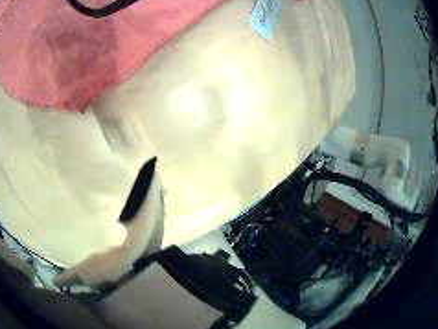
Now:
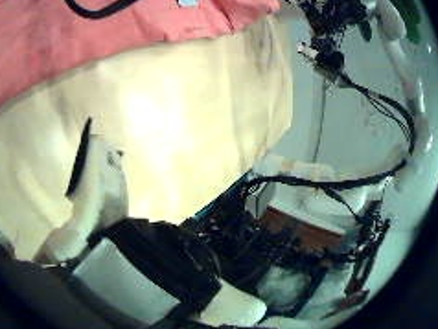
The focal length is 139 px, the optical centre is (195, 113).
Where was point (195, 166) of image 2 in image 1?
[251, 140]
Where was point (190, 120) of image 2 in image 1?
[236, 63]
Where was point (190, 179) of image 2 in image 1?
[243, 161]
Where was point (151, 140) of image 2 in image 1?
[173, 96]
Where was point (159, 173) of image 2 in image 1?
[192, 152]
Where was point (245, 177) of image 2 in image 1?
[310, 157]
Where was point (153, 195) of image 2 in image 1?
[185, 187]
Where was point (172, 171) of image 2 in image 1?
[213, 149]
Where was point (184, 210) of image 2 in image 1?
[234, 205]
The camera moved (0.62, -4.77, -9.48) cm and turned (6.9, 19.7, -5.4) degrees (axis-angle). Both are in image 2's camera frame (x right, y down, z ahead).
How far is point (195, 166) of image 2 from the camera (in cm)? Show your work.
In image 1: (251, 140)
Lens distortion: small
Without the rotation = (251, 140) rotated by (-6.9, -19.7, 5.4) degrees = (198, 158)
Parallax in y = 158 − 166 = -8 px, too small to triangulate
Depth by eye ≈ 27.8 cm
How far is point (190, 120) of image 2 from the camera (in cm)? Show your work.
In image 1: (236, 63)
Lens distortion: small
Without the rotation = (236, 63) rotated by (-6.9, -19.7, 5.4) degrees = (190, 85)
Parallax in y = 85 − 120 = -35 px
Pixels from centre = 85 − 113 = -28 px
Depth = (focal length × move down − pixels from centre × move ahead) ÷ parallax = (139 × (-4.77) − (-28) × (-9.48)) ÷ (-35) = (-663.03 − 265.44) ÷ (-35) = -928.47 ÷ (-35) = 26.5 cm
